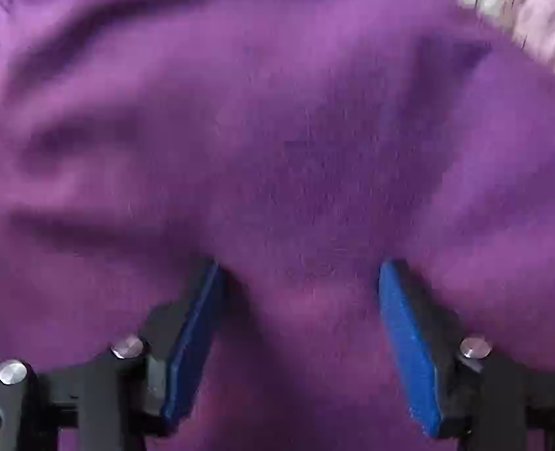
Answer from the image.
> distance from pixel (x=196, y=19) to pixel (x=41, y=28), in centimetres?
around 7.5 centimetres
> Let me know the depth of pixel (x=432, y=196). (Unit: centimetres)
around 13.1 centimetres
> What's the range from the camera to pixel (x=109, y=8), in centimetres?
around 14.6 centimetres
> Depth to pixel (x=517, y=184), please. (Unit: centimetres)
around 12.5 centimetres
> Tell me if pixel (x=196, y=19) is beyond 10 centimetres from the camera. Yes or no?
yes
> Tell me the distance between the camera and pixel (x=271, y=195). (Unit: centimetres)
around 13.4 centimetres
> Can you estimate how far pixel (x=432, y=196) is from pixel (x=517, y=184), in centimetres?
around 3.3 centimetres
> In this photo, does pixel (x=41, y=28) lie less than 8 centimetres from the point the shot was taken from? Yes or no?
no
